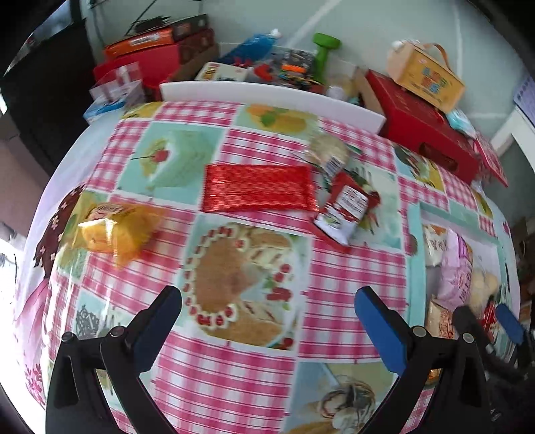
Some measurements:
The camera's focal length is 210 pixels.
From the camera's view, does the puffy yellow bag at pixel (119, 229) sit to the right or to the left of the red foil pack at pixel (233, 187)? left
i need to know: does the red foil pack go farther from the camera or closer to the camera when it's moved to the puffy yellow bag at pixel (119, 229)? closer
